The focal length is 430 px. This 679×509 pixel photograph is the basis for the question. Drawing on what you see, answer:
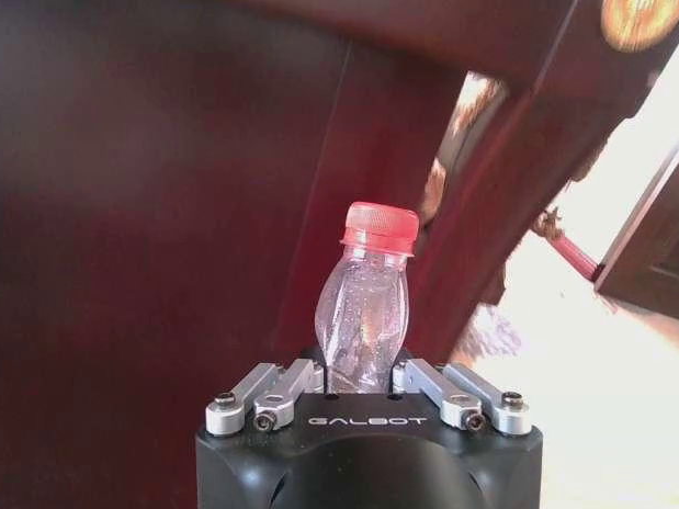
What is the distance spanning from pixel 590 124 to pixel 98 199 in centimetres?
77.9

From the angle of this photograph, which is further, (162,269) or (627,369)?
(627,369)

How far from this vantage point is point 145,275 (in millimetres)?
832

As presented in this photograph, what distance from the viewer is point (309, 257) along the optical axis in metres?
0.81

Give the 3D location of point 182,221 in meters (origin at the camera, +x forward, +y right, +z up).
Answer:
(0.788, -0.289, 0.062)

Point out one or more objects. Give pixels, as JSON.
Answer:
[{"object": "red cap", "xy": [381, 225]}]

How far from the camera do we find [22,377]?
0.66m

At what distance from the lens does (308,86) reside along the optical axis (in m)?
0.68

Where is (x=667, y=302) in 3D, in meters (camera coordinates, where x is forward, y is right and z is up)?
(1.808, 1.377, -0.201)

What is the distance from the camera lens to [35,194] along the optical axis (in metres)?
0.77

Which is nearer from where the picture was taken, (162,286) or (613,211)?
(162,286)

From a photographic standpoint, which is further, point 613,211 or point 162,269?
point 613,211

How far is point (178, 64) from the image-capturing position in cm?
67.8

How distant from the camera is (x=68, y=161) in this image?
2.454 feet

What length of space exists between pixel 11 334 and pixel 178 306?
0.917 feet

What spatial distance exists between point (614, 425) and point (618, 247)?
0.95 meters

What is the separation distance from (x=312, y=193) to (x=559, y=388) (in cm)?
90.3

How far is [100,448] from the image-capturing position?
60.0 cm
